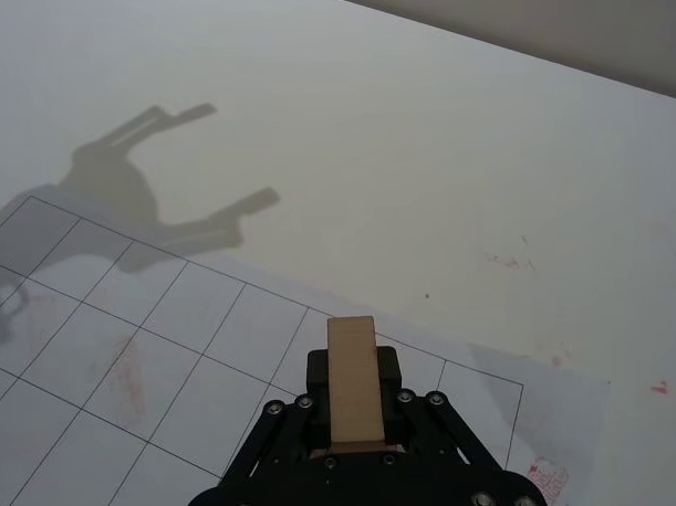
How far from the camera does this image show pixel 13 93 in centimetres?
26.0

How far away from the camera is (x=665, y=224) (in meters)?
0.206

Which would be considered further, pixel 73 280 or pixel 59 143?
pixel 59 143

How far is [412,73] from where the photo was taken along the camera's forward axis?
257mm

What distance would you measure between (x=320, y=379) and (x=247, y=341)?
2.03 inches

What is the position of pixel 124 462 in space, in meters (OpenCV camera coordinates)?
(-0.083, 0.082, 0.169)

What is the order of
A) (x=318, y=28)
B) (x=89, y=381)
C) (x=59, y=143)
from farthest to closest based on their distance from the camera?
(x=318, y=28), (x=59, y=143), (x=89, y=381)

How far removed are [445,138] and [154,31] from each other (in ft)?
0.664

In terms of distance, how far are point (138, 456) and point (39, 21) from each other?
0.292 meters

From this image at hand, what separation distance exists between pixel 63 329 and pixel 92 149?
0.333 feet

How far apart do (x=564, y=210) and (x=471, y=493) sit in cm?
15.7

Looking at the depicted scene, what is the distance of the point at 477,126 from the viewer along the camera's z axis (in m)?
0.236

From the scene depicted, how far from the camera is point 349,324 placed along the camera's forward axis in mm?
163

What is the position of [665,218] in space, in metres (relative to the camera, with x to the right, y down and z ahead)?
(0.158, -0.017, 0.207)

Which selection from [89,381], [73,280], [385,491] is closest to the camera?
[385,491]

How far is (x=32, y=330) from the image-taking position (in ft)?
0.642

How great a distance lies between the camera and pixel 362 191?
221 millimetres

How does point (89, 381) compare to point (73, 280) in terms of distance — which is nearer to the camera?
point (89, 381)

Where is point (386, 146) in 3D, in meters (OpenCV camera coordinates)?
(0.026, -0.057, 0.231)

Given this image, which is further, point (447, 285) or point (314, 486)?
point (447, 285)

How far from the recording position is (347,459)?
112 mm

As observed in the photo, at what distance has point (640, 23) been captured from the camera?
0.889ft
